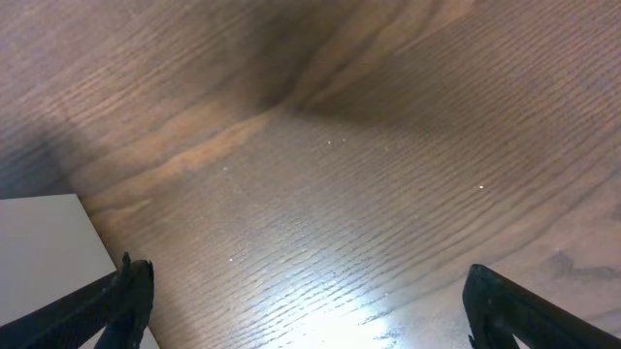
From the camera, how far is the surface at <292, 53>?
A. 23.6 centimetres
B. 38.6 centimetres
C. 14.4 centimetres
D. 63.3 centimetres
A

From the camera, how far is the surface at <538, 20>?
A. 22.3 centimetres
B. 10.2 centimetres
A

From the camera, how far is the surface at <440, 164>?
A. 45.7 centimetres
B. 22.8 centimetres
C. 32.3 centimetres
B

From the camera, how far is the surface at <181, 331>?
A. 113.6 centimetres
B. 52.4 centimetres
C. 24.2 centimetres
C

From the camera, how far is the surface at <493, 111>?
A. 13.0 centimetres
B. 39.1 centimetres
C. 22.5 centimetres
C

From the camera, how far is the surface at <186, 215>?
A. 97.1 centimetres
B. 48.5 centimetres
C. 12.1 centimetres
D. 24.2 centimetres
D

